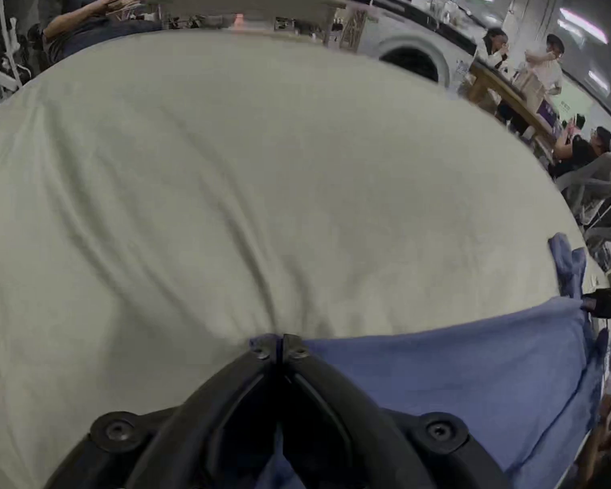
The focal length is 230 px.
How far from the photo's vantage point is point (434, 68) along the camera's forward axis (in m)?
0.802

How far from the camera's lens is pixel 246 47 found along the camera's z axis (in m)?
0.355

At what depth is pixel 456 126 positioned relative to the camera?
1.192 ft

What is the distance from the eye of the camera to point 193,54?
0.945 ft

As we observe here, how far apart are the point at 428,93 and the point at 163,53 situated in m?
0.638

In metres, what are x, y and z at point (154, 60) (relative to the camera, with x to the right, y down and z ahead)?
(-0.254, -0.327, 0.253)

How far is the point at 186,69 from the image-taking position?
0.239m

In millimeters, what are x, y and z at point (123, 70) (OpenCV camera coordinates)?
(-295, -296, 222)

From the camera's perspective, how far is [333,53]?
47.4 centimetres

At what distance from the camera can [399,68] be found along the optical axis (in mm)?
592

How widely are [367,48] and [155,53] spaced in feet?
3.001

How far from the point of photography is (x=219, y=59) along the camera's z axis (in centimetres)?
28.2

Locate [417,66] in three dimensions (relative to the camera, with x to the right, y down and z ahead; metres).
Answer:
(0.590, -0.860, 0.822)

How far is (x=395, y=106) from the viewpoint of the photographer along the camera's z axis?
1.011 ft

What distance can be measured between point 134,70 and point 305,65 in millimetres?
299
